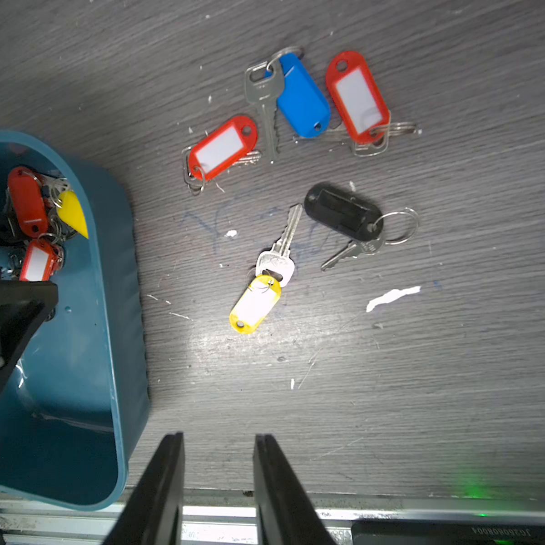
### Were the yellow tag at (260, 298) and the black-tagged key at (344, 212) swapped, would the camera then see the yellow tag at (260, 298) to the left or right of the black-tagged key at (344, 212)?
right

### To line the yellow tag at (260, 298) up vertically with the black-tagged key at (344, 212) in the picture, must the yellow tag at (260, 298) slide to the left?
no

